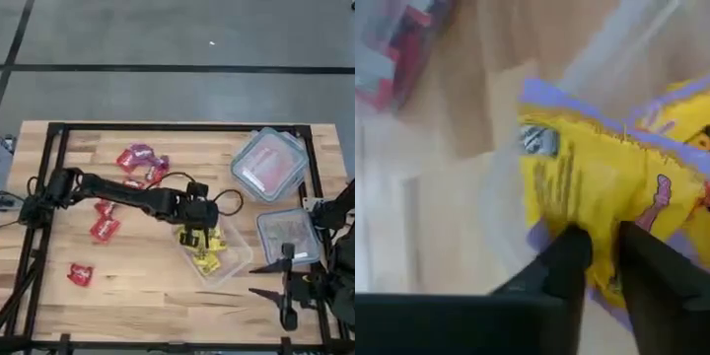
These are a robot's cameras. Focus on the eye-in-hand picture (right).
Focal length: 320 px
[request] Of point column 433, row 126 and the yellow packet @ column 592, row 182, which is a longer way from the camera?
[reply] Point column 433, row 126
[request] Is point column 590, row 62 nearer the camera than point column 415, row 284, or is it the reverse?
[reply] Point column 590, row 62
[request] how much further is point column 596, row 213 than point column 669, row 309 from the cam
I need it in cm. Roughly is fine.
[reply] Roughly 3 cm
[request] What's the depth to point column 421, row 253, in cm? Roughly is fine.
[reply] Roughly 28 cm
